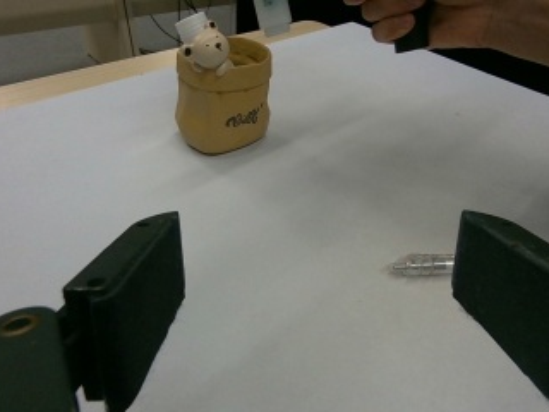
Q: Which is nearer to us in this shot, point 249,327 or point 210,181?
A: point 249,327
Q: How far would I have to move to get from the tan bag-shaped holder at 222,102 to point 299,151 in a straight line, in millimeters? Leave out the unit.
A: 86
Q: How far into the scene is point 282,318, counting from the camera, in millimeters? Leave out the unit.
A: 218
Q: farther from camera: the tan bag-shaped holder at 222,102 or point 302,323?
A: tan bag-shaped holder at 222,102
